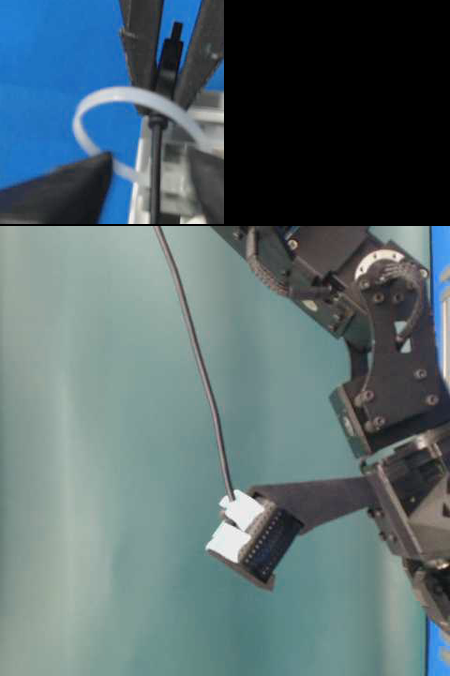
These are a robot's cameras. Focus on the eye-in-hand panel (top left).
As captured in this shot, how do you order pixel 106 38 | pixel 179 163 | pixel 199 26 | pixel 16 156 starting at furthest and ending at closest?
pixel 106 38, pixel 16 156, pixel 179 163, pixel 199 26

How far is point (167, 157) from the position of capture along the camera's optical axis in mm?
186

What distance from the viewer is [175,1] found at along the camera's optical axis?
27.9 centimetres

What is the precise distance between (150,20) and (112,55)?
12.4 centimetres

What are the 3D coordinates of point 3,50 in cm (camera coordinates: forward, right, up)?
(26.5, -5.4, 3.1)

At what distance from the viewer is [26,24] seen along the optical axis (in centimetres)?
27.5

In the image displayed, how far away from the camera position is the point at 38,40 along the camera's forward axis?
0.268 metres

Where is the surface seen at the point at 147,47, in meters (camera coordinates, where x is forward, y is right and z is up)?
(0.140, 0.010, 0.018)

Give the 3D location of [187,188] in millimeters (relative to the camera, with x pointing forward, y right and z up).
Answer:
(173, 26, -26)

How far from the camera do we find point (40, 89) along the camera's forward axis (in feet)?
0.816

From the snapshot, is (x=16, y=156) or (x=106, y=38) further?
(x=106, y=38)

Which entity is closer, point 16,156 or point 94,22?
point 16,156

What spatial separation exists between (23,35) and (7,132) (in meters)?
0.060

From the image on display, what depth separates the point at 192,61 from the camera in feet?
0.451

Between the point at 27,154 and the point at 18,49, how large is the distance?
2.49 inches

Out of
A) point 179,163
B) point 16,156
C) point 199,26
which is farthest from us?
point 16,156

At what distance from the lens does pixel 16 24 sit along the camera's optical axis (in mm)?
276

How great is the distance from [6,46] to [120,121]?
2.97 inches

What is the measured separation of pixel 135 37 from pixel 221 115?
0.072 m

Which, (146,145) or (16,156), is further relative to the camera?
(16,156)

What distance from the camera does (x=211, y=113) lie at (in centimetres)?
19.8

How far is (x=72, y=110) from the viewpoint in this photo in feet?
0.788

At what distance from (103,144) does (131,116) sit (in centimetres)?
2.0
